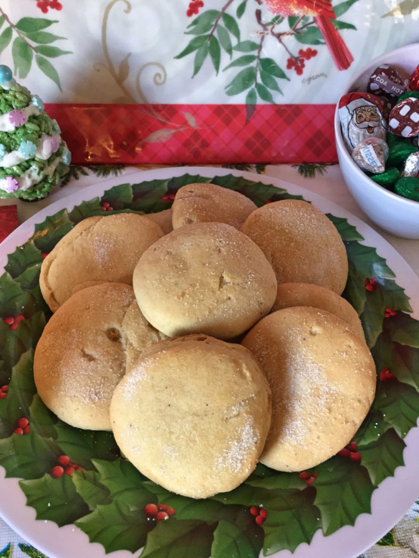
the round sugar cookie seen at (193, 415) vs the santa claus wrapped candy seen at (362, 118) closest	the round sugar cookie
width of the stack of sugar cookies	162 mm
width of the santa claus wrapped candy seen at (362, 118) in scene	30 mm
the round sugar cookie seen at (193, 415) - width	72 mm
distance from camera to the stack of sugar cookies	332 mm
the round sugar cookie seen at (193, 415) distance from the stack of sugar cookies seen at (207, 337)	38 mm
